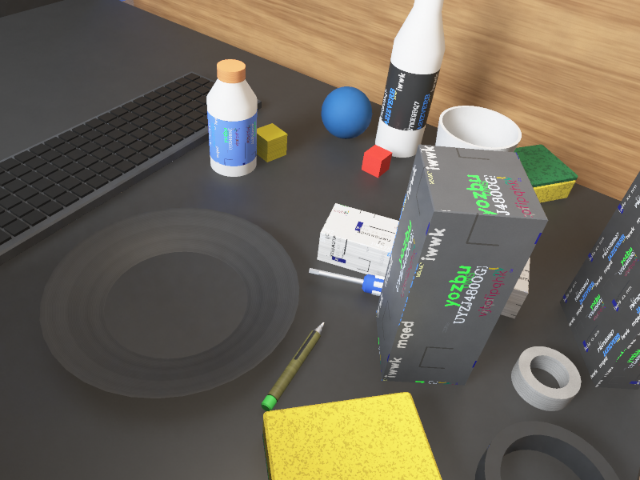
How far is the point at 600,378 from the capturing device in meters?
0.45

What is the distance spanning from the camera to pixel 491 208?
0.32 metres

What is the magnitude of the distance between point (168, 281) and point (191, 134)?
236 millimetres

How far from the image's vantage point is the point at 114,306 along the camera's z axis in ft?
1.53

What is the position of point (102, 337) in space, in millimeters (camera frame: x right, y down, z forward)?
(-180, 81, 439)

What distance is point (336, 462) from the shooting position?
0.35 m

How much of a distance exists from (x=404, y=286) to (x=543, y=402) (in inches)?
6.36

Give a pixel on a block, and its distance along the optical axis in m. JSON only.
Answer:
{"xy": [376, 161], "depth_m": 0.639}

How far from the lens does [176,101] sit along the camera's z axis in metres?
0.71

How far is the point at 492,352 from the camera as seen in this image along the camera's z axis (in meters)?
0.47

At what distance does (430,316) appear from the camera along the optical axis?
382 millimetres

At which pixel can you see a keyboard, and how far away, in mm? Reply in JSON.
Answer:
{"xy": [98, 160], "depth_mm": 603}

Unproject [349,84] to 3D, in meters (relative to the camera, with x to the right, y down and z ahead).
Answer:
(0.051, -0.270, 0.918)

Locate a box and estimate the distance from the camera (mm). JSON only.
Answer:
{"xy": [454, 262], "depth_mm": 344}

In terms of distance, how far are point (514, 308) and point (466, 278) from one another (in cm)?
16.7

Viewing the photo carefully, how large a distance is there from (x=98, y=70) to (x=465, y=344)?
2.202 ft

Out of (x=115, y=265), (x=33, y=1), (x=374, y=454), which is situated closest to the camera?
(x=374, y=454)

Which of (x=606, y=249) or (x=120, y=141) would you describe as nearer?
(x=606, y=249)

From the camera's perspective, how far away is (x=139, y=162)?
0.60 metres

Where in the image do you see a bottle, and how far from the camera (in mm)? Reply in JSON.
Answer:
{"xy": [232, 121], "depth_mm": 576}

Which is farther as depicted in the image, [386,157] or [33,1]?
[33,1]
